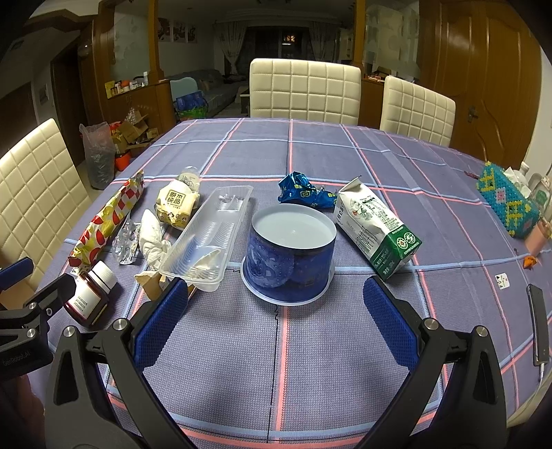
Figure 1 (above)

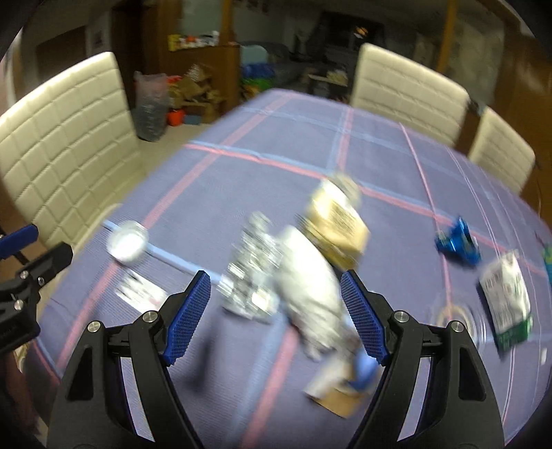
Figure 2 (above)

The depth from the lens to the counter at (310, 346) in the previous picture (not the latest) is 153 mm.
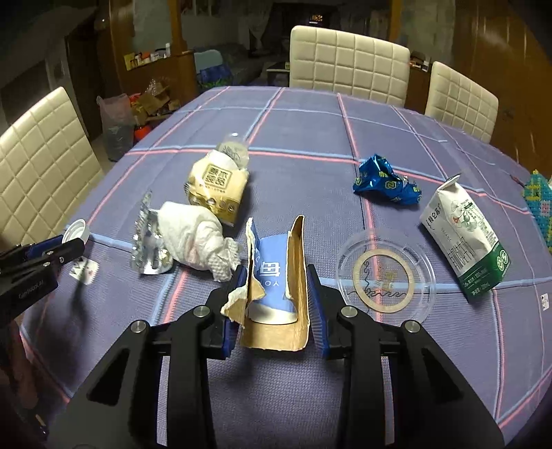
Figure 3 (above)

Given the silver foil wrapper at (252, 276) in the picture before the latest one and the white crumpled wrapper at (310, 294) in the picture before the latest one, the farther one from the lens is the silver foil wrapper.
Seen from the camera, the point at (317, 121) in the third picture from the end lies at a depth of 582 mm.
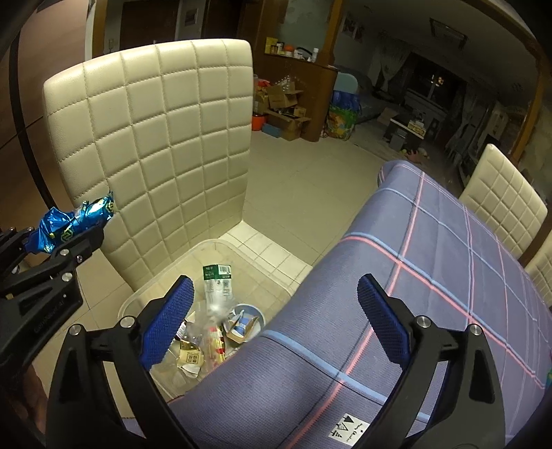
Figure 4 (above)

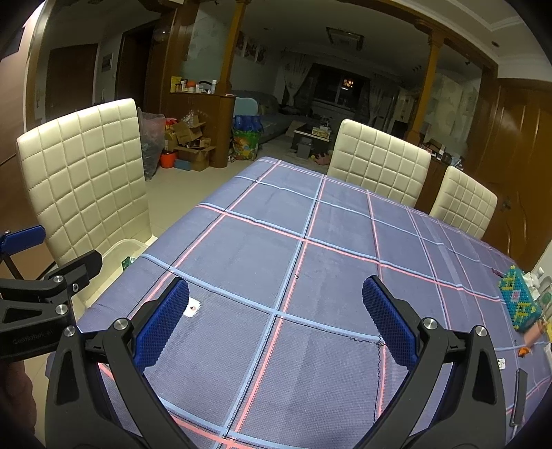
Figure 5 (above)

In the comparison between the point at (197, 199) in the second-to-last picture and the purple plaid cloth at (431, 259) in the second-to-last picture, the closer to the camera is the purple plaid cloth at (431, 259) in the second-to-last picture.
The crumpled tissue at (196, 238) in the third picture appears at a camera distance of 133 mm.
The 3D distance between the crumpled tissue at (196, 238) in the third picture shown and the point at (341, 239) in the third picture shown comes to 115 mm.
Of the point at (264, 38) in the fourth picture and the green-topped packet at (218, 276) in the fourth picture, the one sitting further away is the point at (264, 38) in the fourth picture.
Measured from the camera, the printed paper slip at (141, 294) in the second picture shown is 137 mm away.
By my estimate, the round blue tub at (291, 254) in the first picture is 144 mm from the camera.
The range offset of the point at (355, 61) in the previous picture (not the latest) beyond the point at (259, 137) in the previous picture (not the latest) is 1315 mm.
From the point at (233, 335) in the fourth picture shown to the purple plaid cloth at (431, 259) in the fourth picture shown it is 372 mm.
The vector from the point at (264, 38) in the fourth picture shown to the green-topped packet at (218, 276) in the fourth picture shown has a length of 2523 mm.
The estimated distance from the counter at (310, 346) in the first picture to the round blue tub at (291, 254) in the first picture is 83 mm.
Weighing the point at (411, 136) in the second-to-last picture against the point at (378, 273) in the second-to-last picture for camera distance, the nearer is the point at (378, 273) in the second-to-last picture.
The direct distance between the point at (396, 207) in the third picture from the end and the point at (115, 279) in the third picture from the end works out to 282 mm.
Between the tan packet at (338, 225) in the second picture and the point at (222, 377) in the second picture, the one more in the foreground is the point at (222, 377) in the second picture.
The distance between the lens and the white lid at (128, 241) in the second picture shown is 160 mm.
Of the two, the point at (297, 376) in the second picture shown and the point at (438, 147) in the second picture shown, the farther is the point at (438, 147) in the second picture shown.
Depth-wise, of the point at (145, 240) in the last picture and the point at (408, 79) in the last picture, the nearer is the point at (145, 240) in the last picture.
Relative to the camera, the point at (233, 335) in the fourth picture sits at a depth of 364 mm.
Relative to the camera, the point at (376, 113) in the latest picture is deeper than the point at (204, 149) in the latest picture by 2443 mm.
